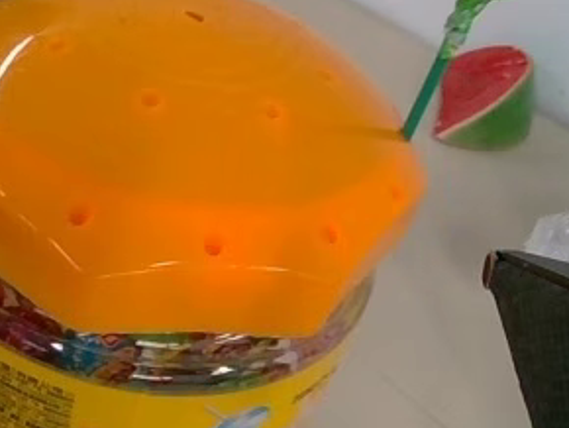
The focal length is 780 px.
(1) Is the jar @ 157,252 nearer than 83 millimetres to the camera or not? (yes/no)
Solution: no
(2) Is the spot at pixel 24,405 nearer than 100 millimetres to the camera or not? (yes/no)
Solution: no
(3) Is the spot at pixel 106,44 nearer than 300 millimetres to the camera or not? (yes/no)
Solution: yes
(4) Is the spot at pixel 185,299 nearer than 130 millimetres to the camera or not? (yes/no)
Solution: no
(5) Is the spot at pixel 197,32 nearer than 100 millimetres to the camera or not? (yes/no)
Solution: no
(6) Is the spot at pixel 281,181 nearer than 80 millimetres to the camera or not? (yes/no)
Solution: no
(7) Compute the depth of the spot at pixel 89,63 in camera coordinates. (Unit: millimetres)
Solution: about 185 millimetres
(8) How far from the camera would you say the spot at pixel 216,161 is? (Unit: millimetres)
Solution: about 170 millimetres
